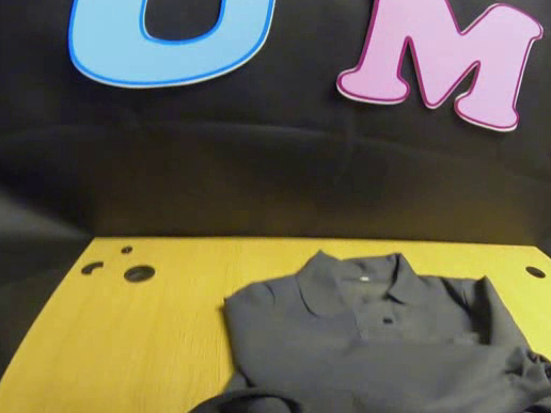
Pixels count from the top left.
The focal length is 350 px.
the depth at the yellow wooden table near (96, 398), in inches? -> 11.5 inches.
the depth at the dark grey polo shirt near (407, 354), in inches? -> 13.5 inches.
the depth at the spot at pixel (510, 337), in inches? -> 14.5 inches.
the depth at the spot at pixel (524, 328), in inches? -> 16.8 inches.
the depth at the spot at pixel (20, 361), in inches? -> 13.0 inches.
